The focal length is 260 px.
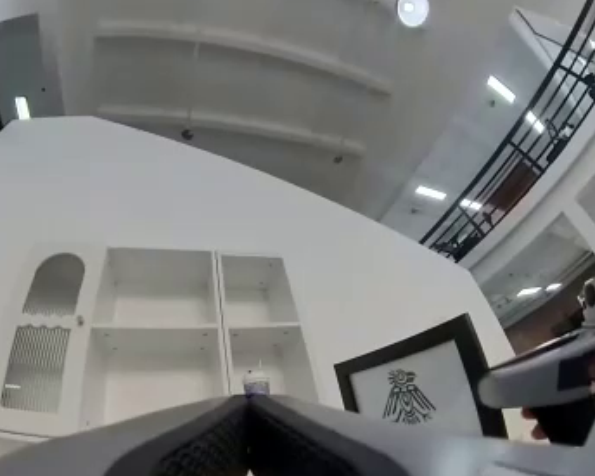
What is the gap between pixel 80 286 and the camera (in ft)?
2.081

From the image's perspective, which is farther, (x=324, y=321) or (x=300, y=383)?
(x=324, y=321)

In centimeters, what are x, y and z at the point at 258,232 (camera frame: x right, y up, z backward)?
(-22.9, 3.3, -153.5)

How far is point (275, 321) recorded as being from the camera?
3.527 feet

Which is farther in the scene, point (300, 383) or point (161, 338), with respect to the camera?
point (300, 383)

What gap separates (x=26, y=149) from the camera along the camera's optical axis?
1.294 metres

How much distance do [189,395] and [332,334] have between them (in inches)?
28.22

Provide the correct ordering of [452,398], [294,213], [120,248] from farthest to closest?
1. [294,213]
2. [120,248]
3. [452,398]

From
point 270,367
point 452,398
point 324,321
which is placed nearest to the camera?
point 452,398

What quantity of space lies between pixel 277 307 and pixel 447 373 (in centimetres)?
93.6

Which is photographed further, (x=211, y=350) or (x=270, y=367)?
(x=270, y=367)

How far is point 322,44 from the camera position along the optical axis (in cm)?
343.5

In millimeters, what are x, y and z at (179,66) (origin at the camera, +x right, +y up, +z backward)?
(-1635, 2592, -3283)

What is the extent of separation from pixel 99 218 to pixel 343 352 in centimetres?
142.5

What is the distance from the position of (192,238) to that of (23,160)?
1459 mm

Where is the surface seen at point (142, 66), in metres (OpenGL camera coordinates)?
(-2.134, 2.596, -3.084)

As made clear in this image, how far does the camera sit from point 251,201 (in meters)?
1.741

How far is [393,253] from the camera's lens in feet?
6.432

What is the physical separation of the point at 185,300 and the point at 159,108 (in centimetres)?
385.1

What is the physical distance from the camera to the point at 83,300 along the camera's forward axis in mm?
607

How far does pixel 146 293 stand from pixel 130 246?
0.826 ft

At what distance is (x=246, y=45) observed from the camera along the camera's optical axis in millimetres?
3339

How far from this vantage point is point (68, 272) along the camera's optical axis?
0.644m
